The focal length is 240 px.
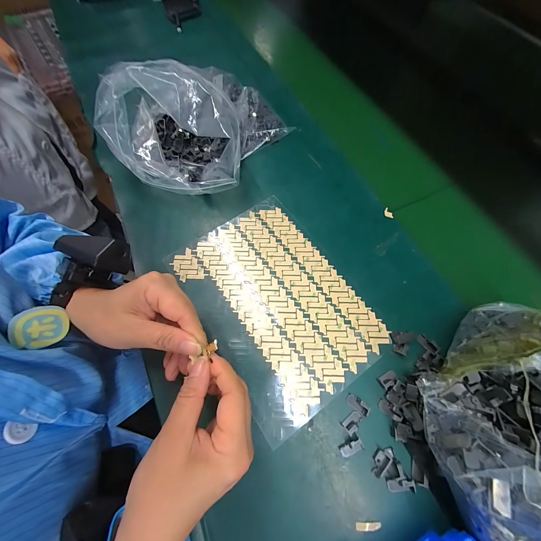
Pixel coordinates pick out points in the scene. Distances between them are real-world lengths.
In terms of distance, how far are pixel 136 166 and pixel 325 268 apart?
0.29 metres

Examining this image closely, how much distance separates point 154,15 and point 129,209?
515 millimetres

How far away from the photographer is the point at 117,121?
0.33 metres

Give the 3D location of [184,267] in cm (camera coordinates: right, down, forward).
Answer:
(-10.9, -0.3, 30.0)

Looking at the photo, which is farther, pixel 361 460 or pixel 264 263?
pixel 264 263

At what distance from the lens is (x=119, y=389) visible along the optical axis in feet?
0.90

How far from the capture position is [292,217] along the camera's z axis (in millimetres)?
329

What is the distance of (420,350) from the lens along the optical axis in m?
0.26

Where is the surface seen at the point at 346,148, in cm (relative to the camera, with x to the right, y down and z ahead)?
(12.1, -19.4, 37.7)

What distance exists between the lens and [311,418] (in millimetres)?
236

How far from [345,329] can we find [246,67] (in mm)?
546

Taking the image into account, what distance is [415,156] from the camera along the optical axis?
381 millimetres

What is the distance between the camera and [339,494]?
0.21 meters

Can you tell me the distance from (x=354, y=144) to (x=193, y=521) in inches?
18.19

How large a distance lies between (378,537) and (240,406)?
178 mm

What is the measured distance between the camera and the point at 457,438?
0.566 ft

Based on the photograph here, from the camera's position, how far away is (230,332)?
0.874 feet

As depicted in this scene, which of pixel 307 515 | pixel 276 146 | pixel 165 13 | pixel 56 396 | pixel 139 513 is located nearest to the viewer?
pixel 139 513

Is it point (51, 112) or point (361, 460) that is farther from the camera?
point (51, 112)

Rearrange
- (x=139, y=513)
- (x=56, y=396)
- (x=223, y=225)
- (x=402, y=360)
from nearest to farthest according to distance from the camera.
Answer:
(x=139, y=513) < (x=56, y=396) < (x=402, y=360) < (x=223, y=225)

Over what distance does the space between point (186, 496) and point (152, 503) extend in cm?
1.9

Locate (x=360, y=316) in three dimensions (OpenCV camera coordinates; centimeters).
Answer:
(10.5, 5.4, 27.4)

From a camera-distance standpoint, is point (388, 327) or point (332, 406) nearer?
point (332, 406)
